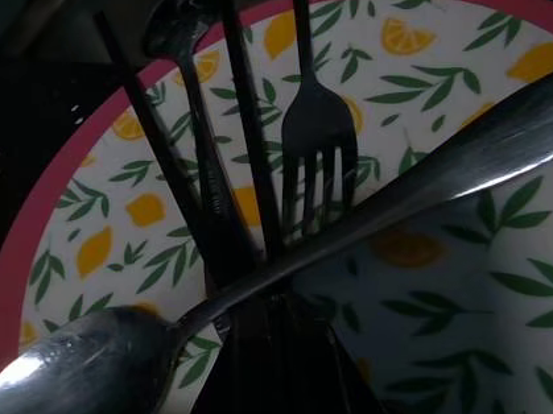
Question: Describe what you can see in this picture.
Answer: A dim close-up shows a fork, spoons and other dark, slender utensils over a white surface with a pink rim and a print of yellow-orange fruit and green leaves.

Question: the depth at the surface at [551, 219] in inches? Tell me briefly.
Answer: Looking through the camera, the surface at [551, 219] is about 5.2 in away.

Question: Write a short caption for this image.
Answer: Metal cutlery on a fruit-and-leaf patterned plate in low light.

